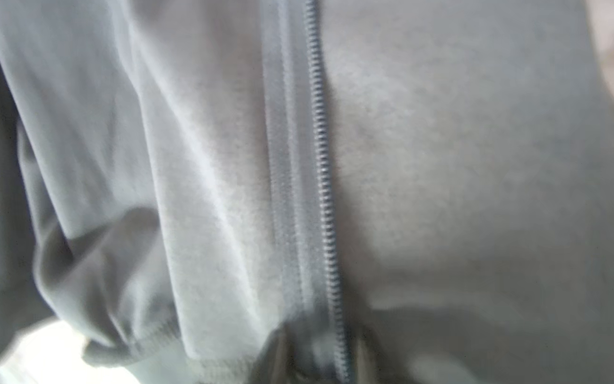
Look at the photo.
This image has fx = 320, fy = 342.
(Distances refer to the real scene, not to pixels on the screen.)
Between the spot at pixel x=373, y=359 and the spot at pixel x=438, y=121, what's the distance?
5.9 centimeters
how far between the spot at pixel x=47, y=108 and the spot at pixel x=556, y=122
19.6 centimeters
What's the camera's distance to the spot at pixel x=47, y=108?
14.9 centimeters
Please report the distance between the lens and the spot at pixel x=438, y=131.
8.0 centimeters
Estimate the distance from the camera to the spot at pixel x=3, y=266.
20.2 centimeters
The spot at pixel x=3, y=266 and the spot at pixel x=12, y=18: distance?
13.7 centimeters
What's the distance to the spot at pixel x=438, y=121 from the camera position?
7.9 centimeters
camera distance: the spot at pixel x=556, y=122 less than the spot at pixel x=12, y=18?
yep
